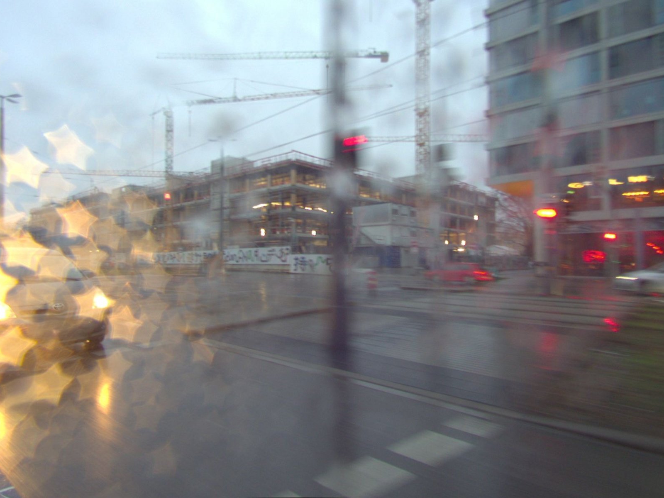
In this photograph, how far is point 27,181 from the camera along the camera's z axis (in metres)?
26.9

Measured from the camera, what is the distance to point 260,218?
66912 mm

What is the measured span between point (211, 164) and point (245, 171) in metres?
10.5

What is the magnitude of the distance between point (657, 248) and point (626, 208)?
3.38m

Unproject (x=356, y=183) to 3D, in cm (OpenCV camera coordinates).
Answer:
(431, -1135, 7467)

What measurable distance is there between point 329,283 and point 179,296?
1693 centimetres

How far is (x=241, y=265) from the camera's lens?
55.1 m

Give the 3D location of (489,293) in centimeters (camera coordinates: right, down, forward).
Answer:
(556, 153, 1513)

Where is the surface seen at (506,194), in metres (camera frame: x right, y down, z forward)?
(6.44, -1.98, 15.85)

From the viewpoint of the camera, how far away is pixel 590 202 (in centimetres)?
1456

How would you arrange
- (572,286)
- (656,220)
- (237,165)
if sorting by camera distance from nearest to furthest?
(572,286)
(656,220)
(237,165)

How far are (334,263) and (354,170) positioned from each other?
34.0 m

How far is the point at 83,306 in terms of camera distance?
6407 millimetres

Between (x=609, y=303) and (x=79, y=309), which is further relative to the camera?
(x=609, y=303)

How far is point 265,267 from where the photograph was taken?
50700mm

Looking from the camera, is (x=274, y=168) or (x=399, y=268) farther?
(x=274, y=168)

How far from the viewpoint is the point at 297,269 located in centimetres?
4593

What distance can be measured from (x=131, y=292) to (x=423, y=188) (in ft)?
85.3

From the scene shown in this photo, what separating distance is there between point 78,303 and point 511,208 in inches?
566

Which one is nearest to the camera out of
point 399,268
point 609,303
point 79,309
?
point 79,309

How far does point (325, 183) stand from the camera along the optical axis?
68.6m

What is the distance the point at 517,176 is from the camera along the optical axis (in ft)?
123

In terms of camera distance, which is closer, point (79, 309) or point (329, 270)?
point (79, 309)
